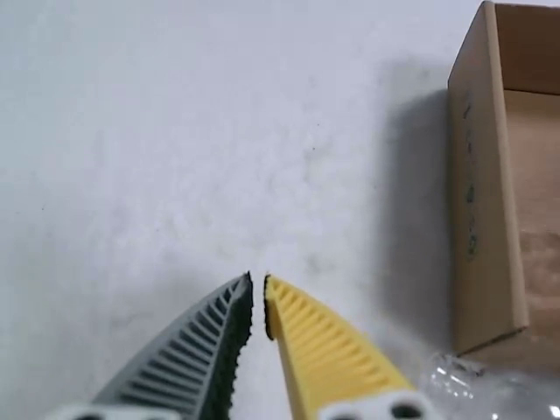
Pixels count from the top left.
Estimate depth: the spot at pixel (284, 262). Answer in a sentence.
The depth is 18.8 centimeters.
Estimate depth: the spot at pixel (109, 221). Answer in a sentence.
The depth is 20.2 centimeters.
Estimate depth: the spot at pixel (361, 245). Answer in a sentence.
The depth is 19.3 centimeters.
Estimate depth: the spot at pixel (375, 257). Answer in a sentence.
The depth is 19.0 centimeters.
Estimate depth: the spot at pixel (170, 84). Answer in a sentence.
The depth is 24.6 centimeters.
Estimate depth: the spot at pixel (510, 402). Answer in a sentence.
The depth is 15.2 centimeters.
